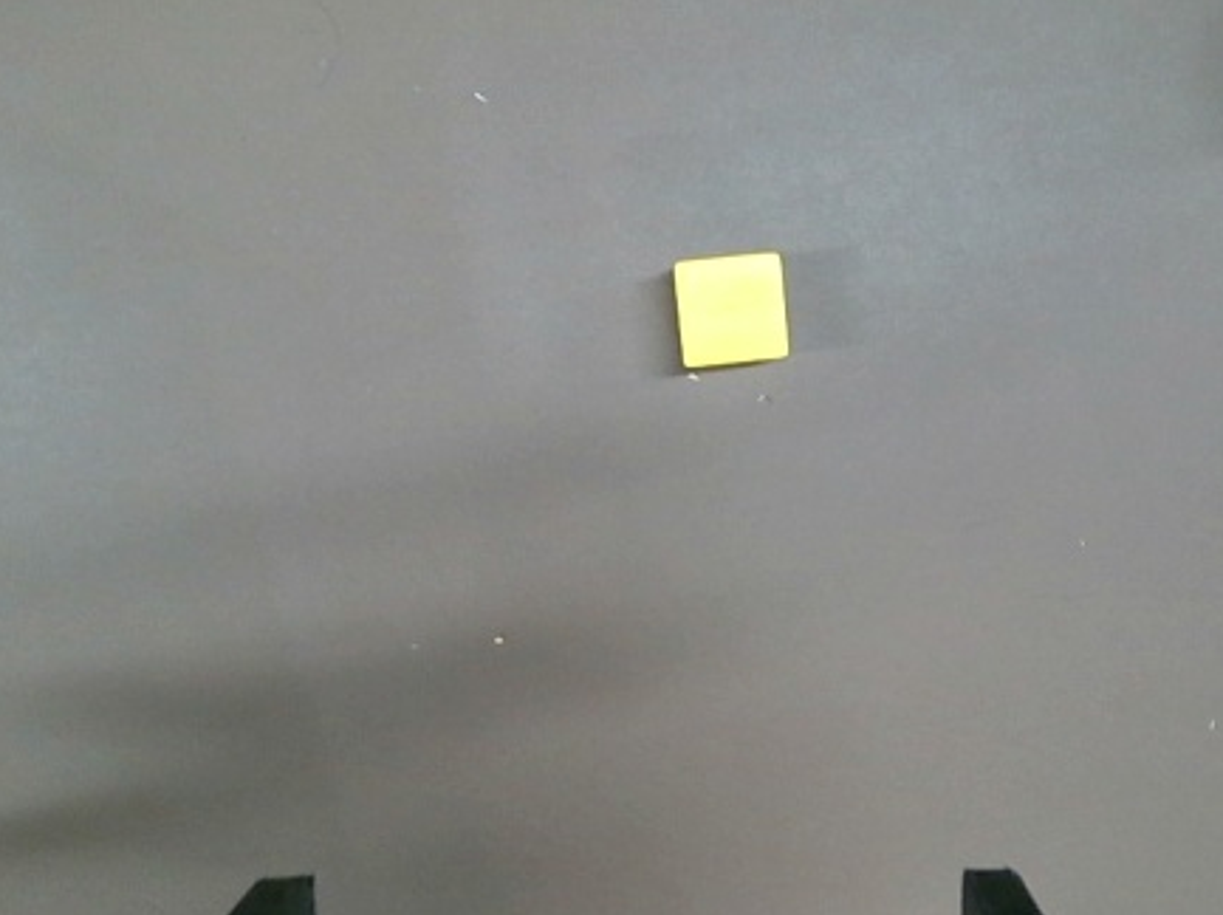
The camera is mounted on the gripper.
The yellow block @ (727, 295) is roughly 4.9 centimetres across.
